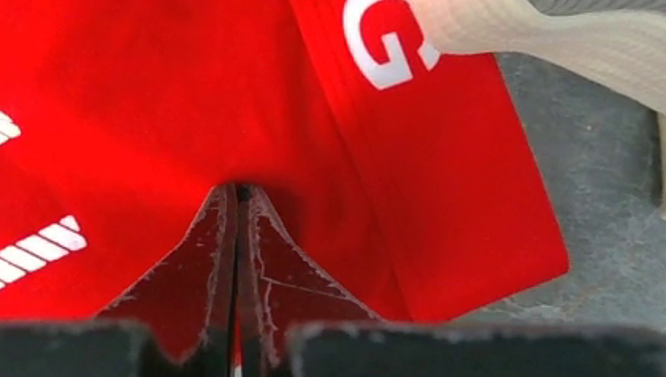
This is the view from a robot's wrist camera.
- Which of the two, the spot at pixel column 603, row 357 or the spot at pixel column 332, row 132, is further from the camera? Tell me briefly.
- the spot at pixel column 332, row 132
- Which of the two, the spot at pixel column 297, row 179 or the spot at pixel column 246, row 220, is further from the camera? Tell me briefly.
- the spot at pixel column 297, row 179
- Find the distance between the spot at pixel column 172, row 68 and the camera. Tell me briefly.
- Close to 14.0 centimetres.
- How far away from the viewer does the spot at pixel column 114, row 91 sit? Tell me briefly.
- I'd say 13.9 centimetres.
- Give me the depth of the spot at pixel column 97, row 149. Tell me briefly.
- About 14.1 centimetres from the camera.
- What's the spatial distance between the spot at pixel column 172, row 68 and the spot at pixel column 297, row 179? Tell me briefly.
- 3.6 centimetres
